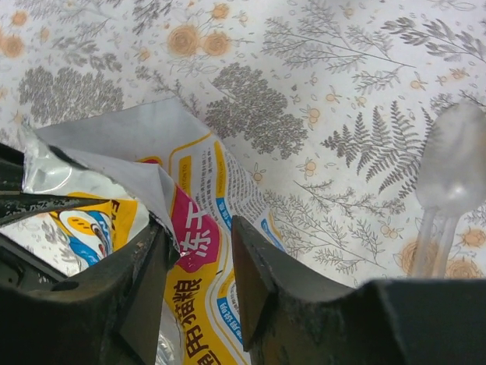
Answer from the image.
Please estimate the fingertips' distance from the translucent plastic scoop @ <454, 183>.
309 millimetres
